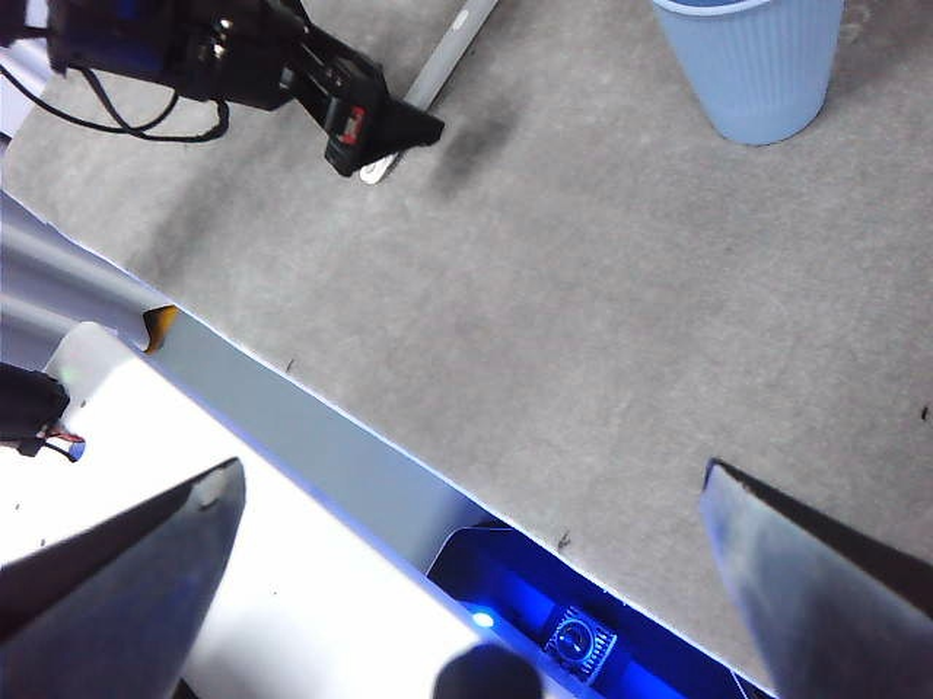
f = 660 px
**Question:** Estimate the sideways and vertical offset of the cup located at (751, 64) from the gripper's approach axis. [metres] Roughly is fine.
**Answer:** Right by 0.11 metres, up by 0.08 metres.

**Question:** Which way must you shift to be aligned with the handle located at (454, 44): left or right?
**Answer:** Left.

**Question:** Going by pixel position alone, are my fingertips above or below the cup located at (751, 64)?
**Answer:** Below.

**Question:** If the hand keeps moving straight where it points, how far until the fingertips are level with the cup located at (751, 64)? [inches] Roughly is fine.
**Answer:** 7 inches.

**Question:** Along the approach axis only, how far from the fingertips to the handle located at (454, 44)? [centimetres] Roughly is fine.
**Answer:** 36 centimetres.

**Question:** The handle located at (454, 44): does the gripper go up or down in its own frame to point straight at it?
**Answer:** Up.

